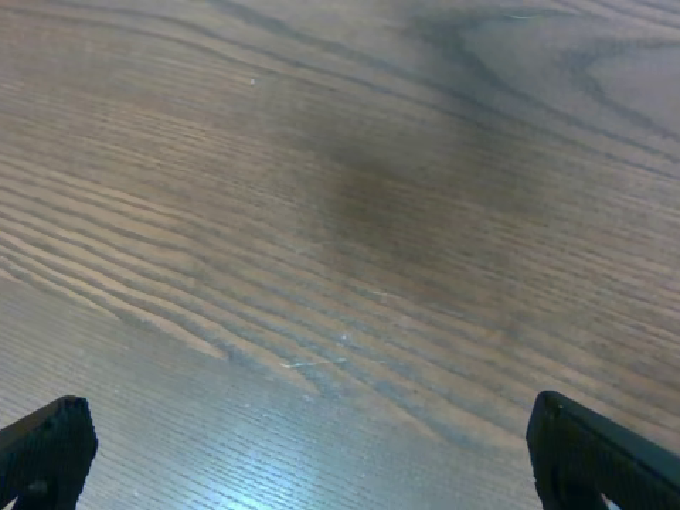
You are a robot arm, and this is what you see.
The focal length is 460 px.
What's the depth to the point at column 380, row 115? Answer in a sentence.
The point at column 380, row 115 lies at roughly 0.308m from the camera.
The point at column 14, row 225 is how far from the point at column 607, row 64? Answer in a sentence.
The point at column 14, row 225 lies at a distance from the point at column 607, row 64 of about 0.410m.
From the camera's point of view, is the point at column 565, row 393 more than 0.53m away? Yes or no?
no
